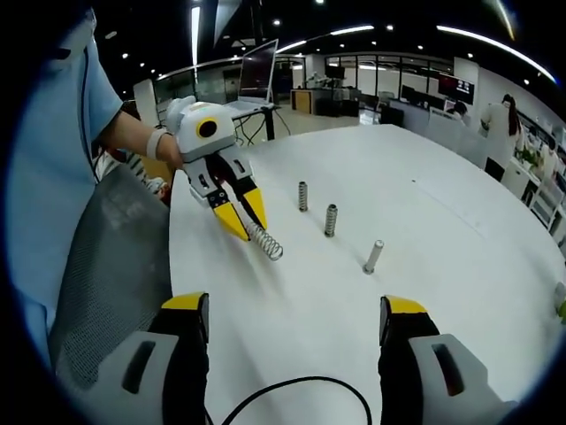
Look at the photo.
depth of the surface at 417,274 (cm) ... 22.4
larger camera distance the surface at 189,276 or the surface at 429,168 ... surface at 429,168
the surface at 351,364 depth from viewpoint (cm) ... 14.9
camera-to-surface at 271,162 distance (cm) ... 52.6
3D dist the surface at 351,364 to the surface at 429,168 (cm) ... 61.3
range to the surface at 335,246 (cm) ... 28.1
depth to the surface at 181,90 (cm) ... 403.5
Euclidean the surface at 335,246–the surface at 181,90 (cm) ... 636.1
